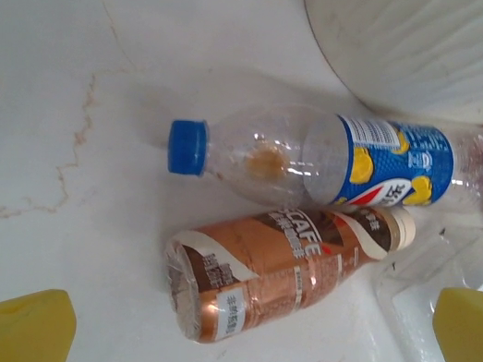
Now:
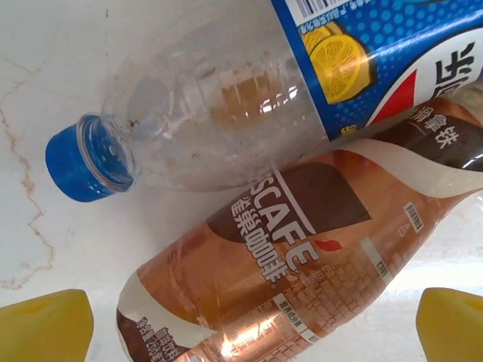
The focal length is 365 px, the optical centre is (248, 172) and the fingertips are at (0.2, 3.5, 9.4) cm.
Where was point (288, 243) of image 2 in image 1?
[308, 241]
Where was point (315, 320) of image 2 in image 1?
[307, 290]
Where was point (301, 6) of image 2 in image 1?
[356, 135]
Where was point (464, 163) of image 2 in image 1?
[378, 242]
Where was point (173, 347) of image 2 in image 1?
[230, 277]
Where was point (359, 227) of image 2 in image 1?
[339, 248]
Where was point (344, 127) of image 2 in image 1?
[342, 198]
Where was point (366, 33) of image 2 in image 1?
[376, 159]
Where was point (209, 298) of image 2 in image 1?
[259, 255]
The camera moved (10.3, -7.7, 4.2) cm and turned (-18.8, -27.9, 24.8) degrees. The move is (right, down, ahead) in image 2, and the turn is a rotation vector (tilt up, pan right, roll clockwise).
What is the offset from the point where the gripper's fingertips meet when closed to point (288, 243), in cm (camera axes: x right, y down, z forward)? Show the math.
In image 1: (308, 241)
Lens distortion: small
Corrected for the turn = (308, 241) rotated by (18.8, 27.9, -24.8) degrees = (524, 37)
Disparity in x = 524 - 288 = 236 px
Pixels from centre = 524 - 248 = 276 px
Depth = (focal length * move right - pixels from centre * move ahead) / disparity = (365 * 10.3 - 276 * 4.2) / 236 = (3759.5 - 1159.2) / 236 = 2600.3 / 236 = 11.0 cm
Right of the camera = (x - centre x) * depth / focal length = (288 - 248) * 11.0 / 365 = 1.2 cm
Down from the camera = (y - centre y) * depth / focal length = (243 - 172) * 11.0 / 365 = 2.1 cm
From the fingertips = (right, down, depth) - fingertips = (1.2, 2.1, 11.0) - (0.2, 3.5, 9.4) = (1.0, -1.4, 1.6) cm
Between the fingers? no
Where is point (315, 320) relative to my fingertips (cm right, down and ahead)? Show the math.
In image 1: (307, 290)
Lens distortion: small
Corrected for the turn = (307, 290) rotated by (18.8, 27.9, -24.8) degrees = (542, 94)
Disparity in x = 542 - 315 = 227 px
Pixels from centre = 542 - 248 = 294 px
Depth = (focal length * move right - pixels from centre * move ahead) / disparity = (365 * 10.3 - 294 * 4.2) / 227 = (3759.5 - 1234.8) / 227 = 2524.7 / 227 = 11.1 cm
Right of the camera = (x - centre x) * depth / focal length = (315 - 248) * 11.1 / 365 = 2.0 cm
Down from the camera = (y - centre y) * depth / focal length = (320 - 172) * 11.1 / 365 = 4.5 cm
From the fingertips = (right, down, depth) - fingertips = (2.0, 4.5, 11.1) - (0.2, 3.5, 9.4) = (1.8, 1.0, 1.7) cm
Between the fingers? maybe
